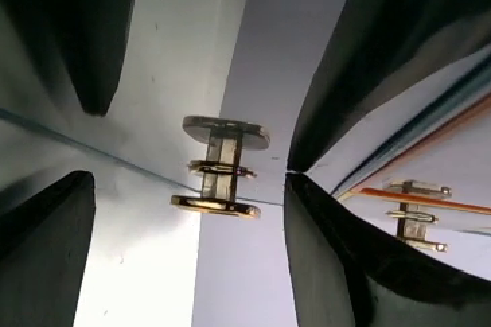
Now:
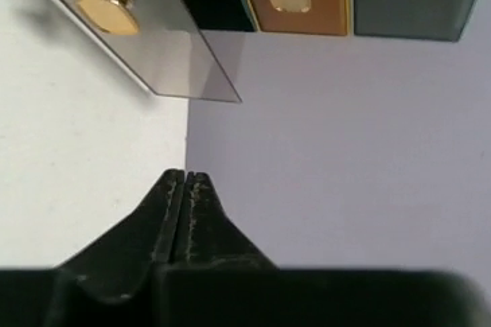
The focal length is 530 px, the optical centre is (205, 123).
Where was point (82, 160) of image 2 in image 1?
out of view
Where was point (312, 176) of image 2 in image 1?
out of view
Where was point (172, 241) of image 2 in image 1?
on the gripper
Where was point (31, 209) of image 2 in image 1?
out of view
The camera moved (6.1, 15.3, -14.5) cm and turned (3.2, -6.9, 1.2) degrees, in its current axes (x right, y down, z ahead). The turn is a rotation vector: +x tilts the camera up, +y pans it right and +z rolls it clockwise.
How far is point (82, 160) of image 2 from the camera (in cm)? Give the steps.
Match in image 1: out of view, so can't triangulate
Depth by eye ≈ 35.0 cm
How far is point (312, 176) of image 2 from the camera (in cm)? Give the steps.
Match in image 1: out of view, so can't triangulate
Depth by eye ≈ 56.5 cm
